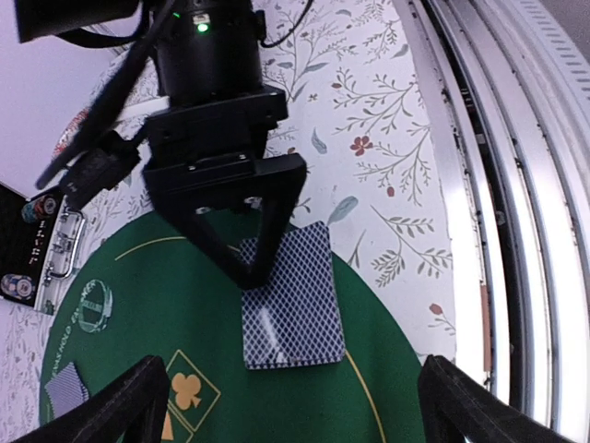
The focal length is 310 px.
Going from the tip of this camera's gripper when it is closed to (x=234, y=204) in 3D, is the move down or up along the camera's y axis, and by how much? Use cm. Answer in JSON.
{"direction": "up", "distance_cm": 5.7}

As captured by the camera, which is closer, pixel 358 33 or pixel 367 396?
pixel 367 396

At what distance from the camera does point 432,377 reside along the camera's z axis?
0.274ft

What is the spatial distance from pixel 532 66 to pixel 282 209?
0.26 m

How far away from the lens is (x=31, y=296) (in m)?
0.36

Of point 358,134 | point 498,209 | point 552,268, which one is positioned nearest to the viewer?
point 552,268

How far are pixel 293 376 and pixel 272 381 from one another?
16 millimetres

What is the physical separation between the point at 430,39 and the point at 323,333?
293mm

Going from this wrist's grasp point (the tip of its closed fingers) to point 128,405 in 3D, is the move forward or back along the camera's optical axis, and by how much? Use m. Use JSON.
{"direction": "back", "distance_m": 0.026}

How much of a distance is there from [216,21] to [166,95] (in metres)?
0.05

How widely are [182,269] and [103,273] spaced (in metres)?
0.13

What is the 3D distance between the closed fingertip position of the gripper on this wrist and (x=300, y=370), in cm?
10.5

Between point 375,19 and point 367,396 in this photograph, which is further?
point 375,19

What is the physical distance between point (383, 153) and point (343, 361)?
151 mm

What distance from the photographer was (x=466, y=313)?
165 mm

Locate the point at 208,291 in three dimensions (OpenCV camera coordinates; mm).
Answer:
(-68, 59, 242)

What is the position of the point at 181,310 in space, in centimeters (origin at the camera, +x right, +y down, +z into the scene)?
(-9.4, 7.8, 24.6)

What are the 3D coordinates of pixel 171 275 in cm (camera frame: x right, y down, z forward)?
(-10.9, 5.2, 26.6)

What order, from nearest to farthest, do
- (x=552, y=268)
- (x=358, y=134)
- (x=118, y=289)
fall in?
1. (x=552, y=268)
2. (x=358, y=134)
3. (x=118, y=289)

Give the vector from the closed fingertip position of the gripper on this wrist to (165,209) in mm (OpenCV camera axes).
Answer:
(-54, -55, 31)

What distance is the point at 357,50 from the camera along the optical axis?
29.2 cm

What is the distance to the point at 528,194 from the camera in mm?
173

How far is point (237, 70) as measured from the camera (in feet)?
0.46

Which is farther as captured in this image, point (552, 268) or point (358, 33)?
point (358, 33)

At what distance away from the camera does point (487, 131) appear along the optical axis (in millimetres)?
216

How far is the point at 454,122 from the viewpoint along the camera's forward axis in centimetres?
23.4

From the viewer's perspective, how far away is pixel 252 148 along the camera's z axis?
0.14 m
